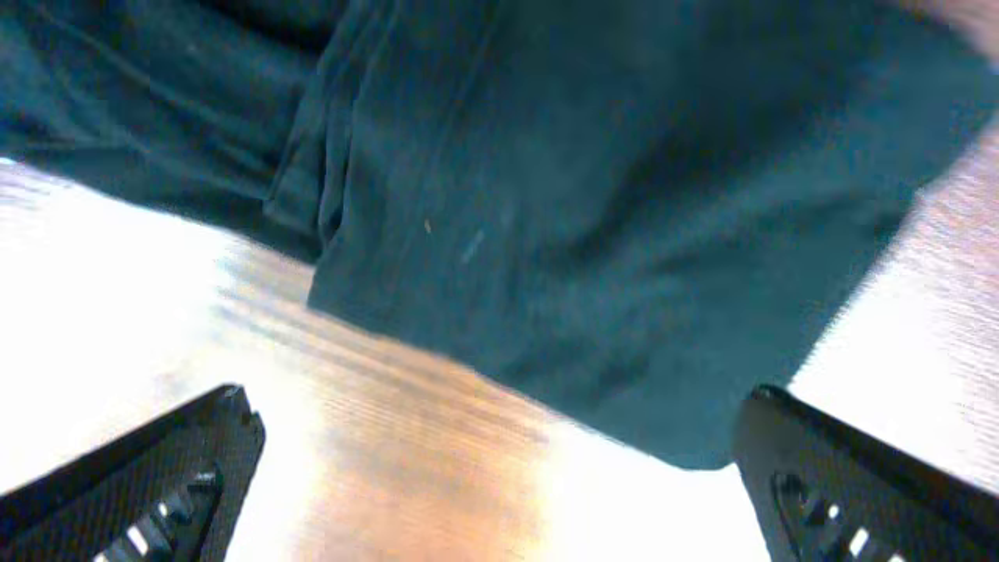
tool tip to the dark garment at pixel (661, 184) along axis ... 0.053 meters
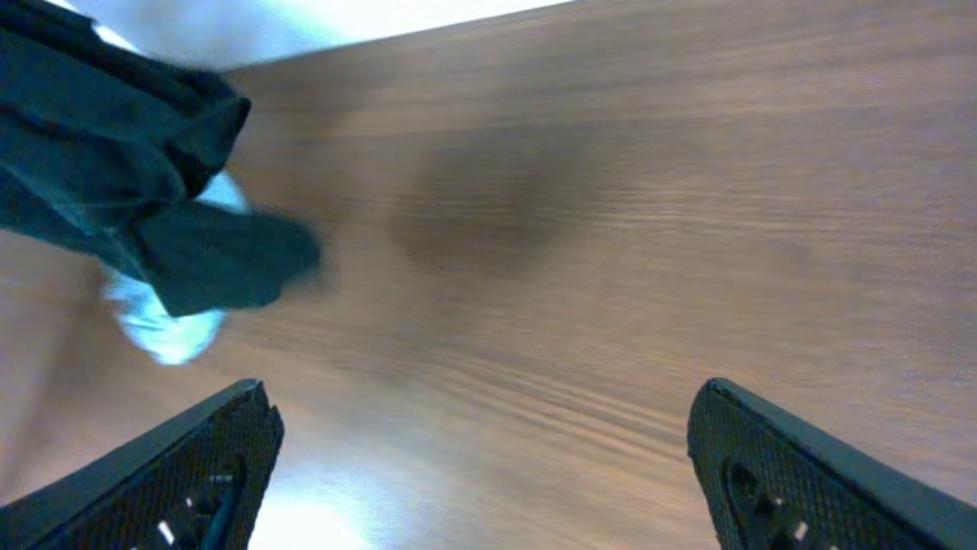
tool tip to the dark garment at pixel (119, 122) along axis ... 0.210 meters
